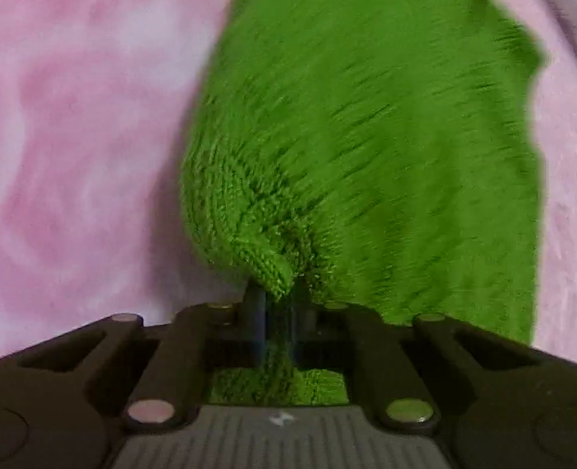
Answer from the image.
Input: Report the depth difference of the spot at pixel (319,322) with respect to the spot at pixel (88,338).
(A) 11 millimeters (B) 21 millimeters
Output: B
Input: Distance to the spot at pixel (329,40) exceeds distance to the spot at pixel (499,379) by how much?
(A) 116 millimeters (B) 179 millimeters
Output: B
Input: Is the distance from the camera to the spot at pixel (450,32) smaller than the distance from the camera to the spot at pixel (103,383)?
(A) Yes (B) No
Output: B
Input: What's the camera depth reading for the spot at pixel (121,9)?
(A) 185 millimeters (B) 95 millimeters
Output: A
Input: Please estimate how far the spot at pixel (88,338) lies from the spot at pixel (329,40).
(A) 137 millimeters (B) 224 millimeters
Output: B
Input: From the spot at pixel (121,9), how far is the spot at pixel (103,383)?
(A) 263 millimeters (B) 183 millimeters
Output: B
